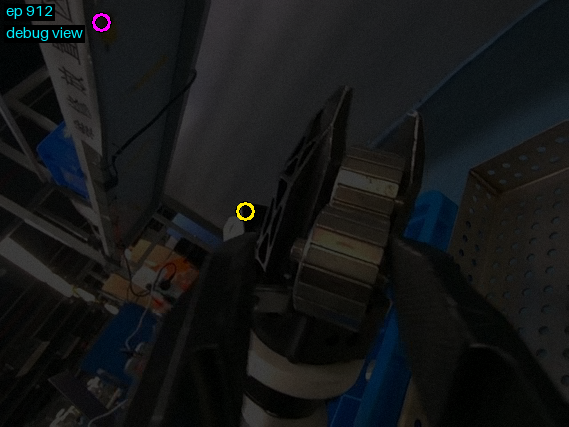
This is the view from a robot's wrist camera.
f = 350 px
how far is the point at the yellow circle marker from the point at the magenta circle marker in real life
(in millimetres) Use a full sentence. The point at the magenta circle marker and the point at the yellow circle marker are 276 mm apart.
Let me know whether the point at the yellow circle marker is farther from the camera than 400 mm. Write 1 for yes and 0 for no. 0
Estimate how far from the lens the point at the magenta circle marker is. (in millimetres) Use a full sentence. Along the camera's viewing axis, the point at the magenta circle marker is 340 mm out.
